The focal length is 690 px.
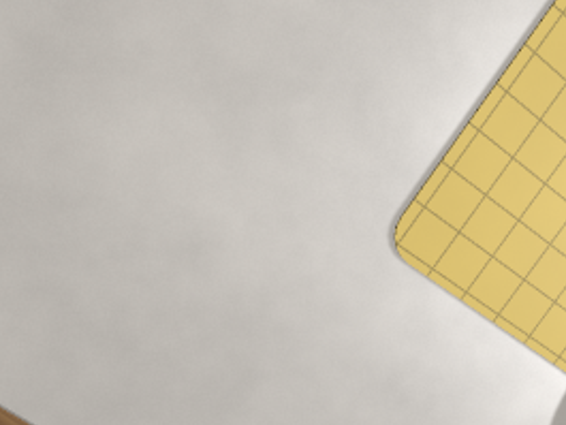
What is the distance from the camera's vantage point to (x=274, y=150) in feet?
0.82

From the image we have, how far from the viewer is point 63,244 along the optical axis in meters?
0.25

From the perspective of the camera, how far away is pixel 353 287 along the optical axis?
10.28 inches

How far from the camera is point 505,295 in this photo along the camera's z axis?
265 millimetres

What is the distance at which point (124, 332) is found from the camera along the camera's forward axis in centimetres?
25.7
